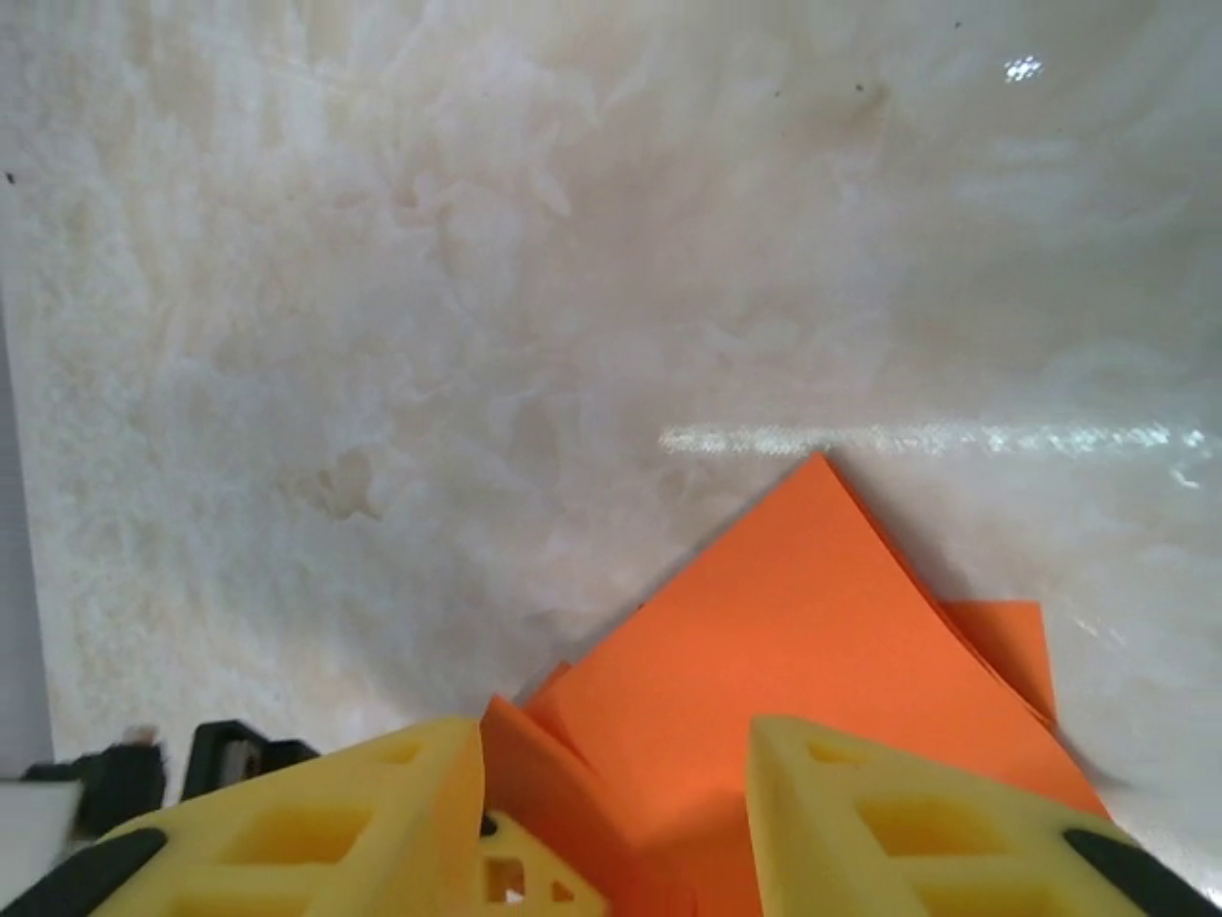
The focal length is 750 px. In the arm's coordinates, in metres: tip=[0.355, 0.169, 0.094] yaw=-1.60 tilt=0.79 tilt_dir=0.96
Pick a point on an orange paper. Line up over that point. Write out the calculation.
Orange paper: pixel (799, 619)
Where the gripper would land: (870, 618)
Error right in the picture ~ -0.017 m
Error up in the picture ~ -0.003 m
Picture right, in the arm's axes = (cos(yaw), sin(yaw)) = (cos(-1.60), sin(-1.60)) = (-0.029, -1.000)
Picture up, in the arm's axes = (-sin(yaw), cos(yaw)) = (1.000, -0.029)
Move = error right * picture right + error up * picture up = -0.017 * (-0.029, -1.000) + (-0.003) * (1.000, -0.029) = (-0.003, 0.017) m
Target = tip + move = (0.355, 0.169) + (-0.003, 0.017) = (0.352, 0.186) m
Length of the move = sqrt((-0.003)**2 + 0.017**2) = 0.017 m
Lined up already (within 0.02 m)? 0.017 < 0.02, so yes
